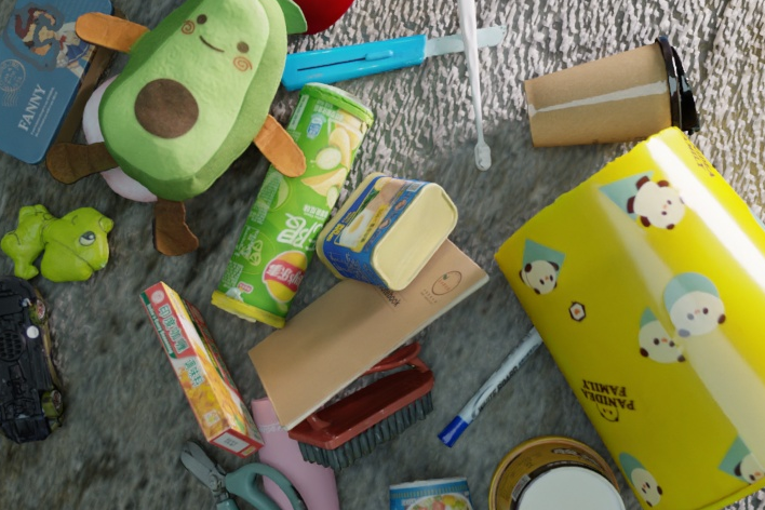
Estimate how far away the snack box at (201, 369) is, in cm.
87.1
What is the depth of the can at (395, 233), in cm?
86.9
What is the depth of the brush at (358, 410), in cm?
87.0
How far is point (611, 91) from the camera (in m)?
0.828
